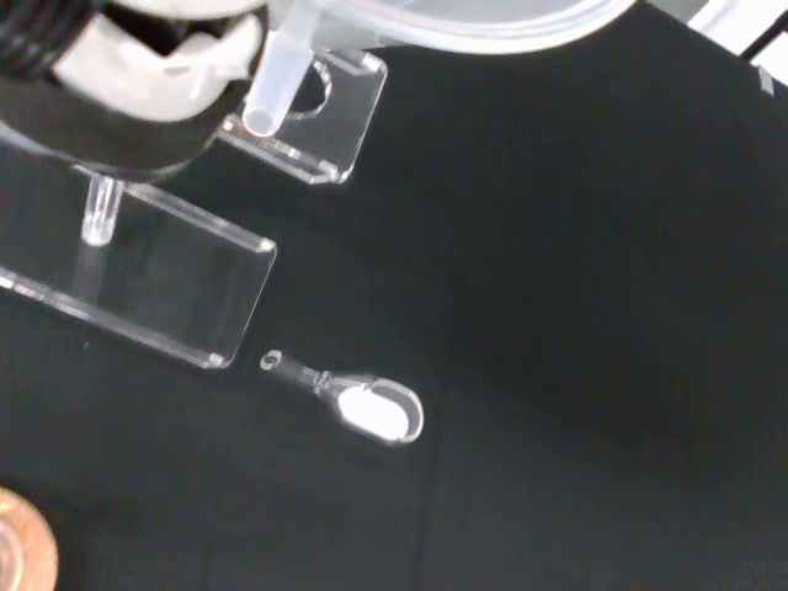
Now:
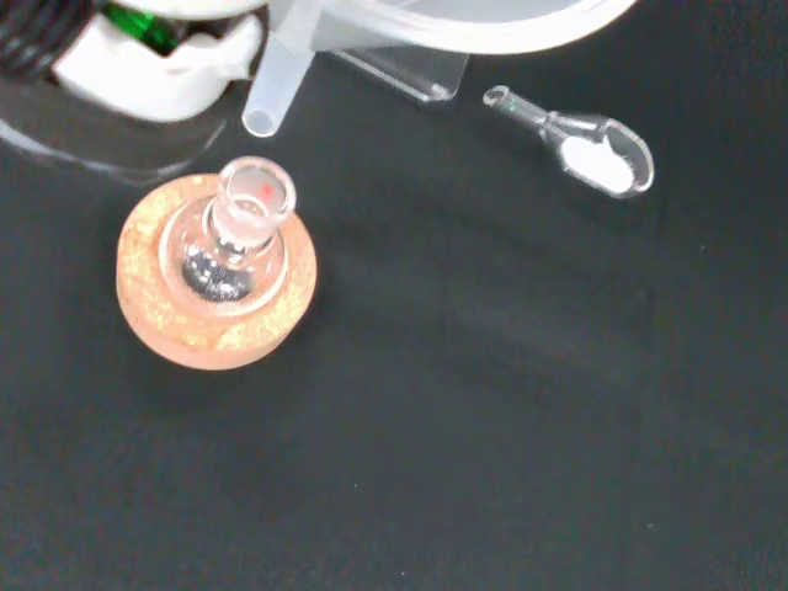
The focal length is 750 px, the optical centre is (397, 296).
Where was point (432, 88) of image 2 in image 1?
[210, 357]
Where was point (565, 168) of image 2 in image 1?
[341, 420]
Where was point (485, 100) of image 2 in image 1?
[262, 365]
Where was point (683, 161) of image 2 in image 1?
[458, 400]
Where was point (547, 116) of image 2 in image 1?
[320, 377]
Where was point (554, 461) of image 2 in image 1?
out of view
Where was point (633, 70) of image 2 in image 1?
[411, 317]
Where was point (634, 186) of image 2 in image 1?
[407, 433]
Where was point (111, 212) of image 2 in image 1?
out of view
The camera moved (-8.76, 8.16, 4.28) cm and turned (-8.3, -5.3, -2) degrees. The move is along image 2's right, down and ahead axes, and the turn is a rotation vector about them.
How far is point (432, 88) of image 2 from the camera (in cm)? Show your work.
In image 1: (210, 357)
Lens distortion: small
Without the rotation = (210, 357) rotated by (8.3, 5.3, 2) degrees = (282, 243)
Disparity in y = 243 - 88 = 155 px
Pixels from centre = 243 - 296 = -53 px
Depth = (focal length * move down - pixels from centre * move ahead) / disparity = (750 * 8.16 - (-53) * 4.28) / 155 = (6120 - (-226.84)) / 155 = 6346.84 / 155 = 40.9 cm
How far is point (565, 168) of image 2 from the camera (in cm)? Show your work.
In image 1: (341, 420)
Lens distortion: small
Without the rotation = (341, 420) rotated by (8.3, 5.3, 2) degrees = (409, 309)
Disparity in x = 409 - 565 = -156 px
Pixels from centre = 409 - 397 = 12 px
Depth = (focal length * move right - pixels from centre * move ahead) / disparity = (750 * (-8.76) - 12 * 4.28) / (-156) = (-6570 - 51.36) / (-156) = -6621.36 / (-156) = 42.4 cm
